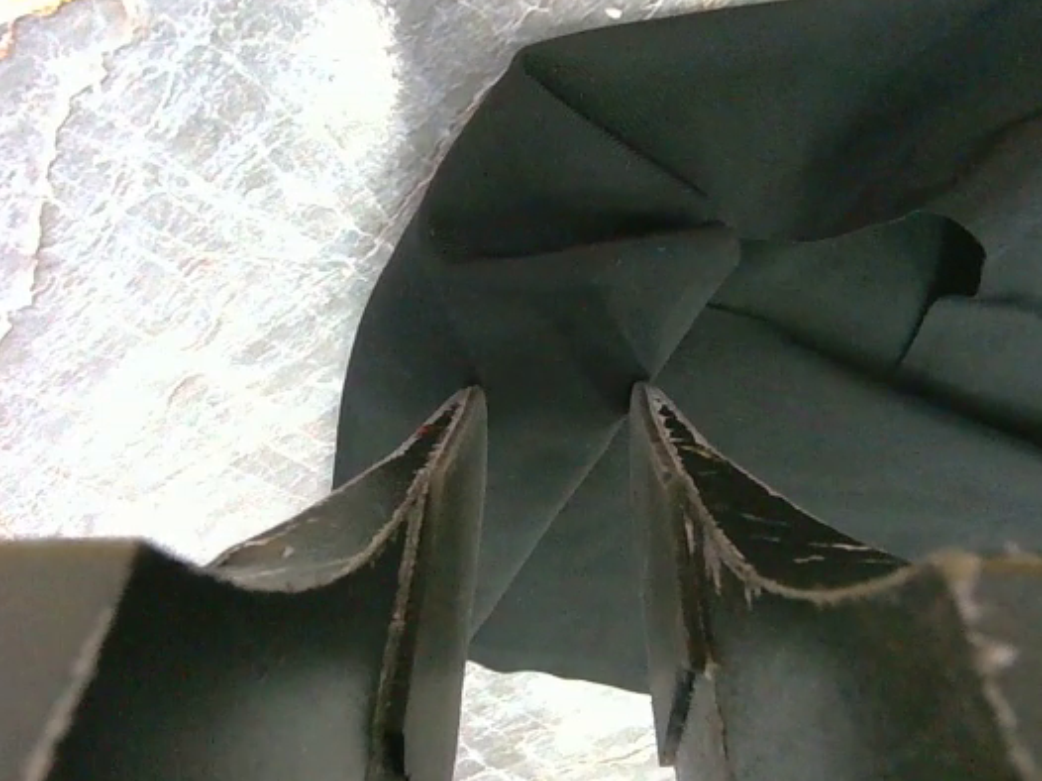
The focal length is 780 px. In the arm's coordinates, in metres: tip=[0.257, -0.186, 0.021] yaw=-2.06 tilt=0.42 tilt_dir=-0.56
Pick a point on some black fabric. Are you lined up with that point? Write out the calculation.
Black fabric: pixel (878, 223)
Where the gripper would land: (556, 398)
Error right in the image: about 0.057 m
Error up in the image: about 0.036 m
Image right, in the arm's axes = (cos(yaw), sin(yaw)) = (cos(-2.06), sin(-2.06)) = (-0.470, -0.883)
Image up, in the arm's axes = (-sin(yaw), cos(yaw)) = (0.883, -0.470)
Move = error right * image right + error up * image up = 0.057 * (-0.470, -0.883) + 0.036 * (0.883, -0.470) = (0.005, -0.067) m
New position = tip + move = (0.257, -0.186) + (0.005, -0.067) = (0.262, -0.253) m
Distance to move = sqrt(0.005^2 + (-0.067)^2) = 0.067 m
Lined up (within 0.02 m)? 0.067 >= 0.02, so no
